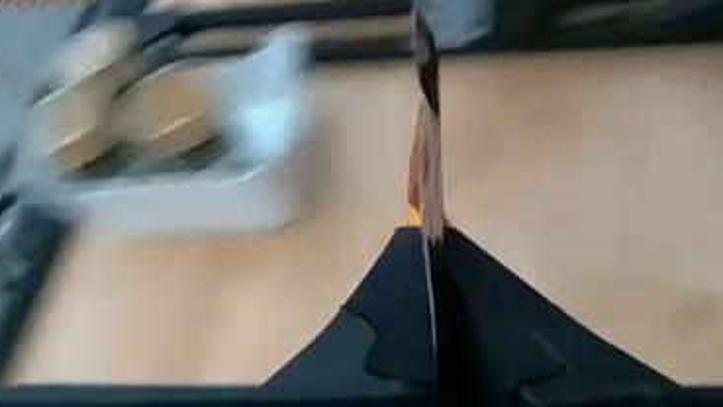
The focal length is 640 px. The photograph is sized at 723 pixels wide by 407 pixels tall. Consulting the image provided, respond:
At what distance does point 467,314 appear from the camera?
78mm

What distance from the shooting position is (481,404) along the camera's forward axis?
76mm

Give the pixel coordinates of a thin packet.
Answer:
(424,139)

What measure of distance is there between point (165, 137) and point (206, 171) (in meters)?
0.038

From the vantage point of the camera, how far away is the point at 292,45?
476 mm

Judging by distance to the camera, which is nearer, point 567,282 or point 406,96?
point 567,282

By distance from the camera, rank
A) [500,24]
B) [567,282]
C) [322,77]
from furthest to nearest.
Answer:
[322,77], [500,24], [567,282]

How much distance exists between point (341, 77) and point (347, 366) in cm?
51.1

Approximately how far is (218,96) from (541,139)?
9.28 inches

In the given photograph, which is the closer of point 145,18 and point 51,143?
point 51,143

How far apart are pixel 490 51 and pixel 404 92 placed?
80mm

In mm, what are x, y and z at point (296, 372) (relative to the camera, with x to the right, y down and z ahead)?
(-6, 16, 63)

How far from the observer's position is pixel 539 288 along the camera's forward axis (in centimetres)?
41.2

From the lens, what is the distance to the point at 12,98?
2.075 meters

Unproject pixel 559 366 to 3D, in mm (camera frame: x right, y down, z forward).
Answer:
(19, 16, 62)

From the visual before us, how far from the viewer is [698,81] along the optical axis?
1.507ft

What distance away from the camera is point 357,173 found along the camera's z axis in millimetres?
499

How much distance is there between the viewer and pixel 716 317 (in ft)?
1.229
